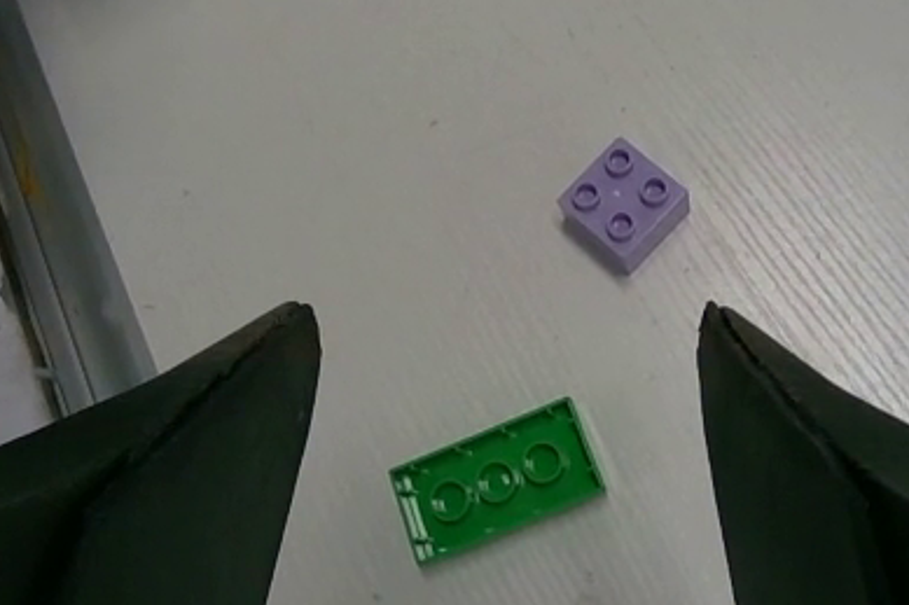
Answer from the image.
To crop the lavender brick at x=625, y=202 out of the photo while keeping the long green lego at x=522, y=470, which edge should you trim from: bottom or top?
top
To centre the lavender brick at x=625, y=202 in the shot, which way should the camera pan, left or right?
right
